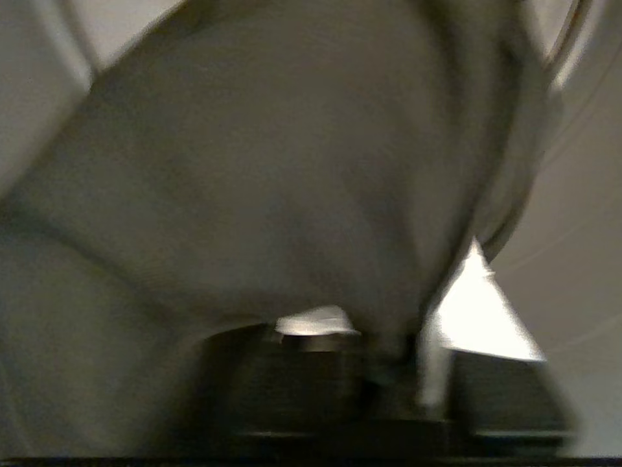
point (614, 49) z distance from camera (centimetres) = 48.6
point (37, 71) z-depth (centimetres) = 47.3
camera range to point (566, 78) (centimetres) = 52.8
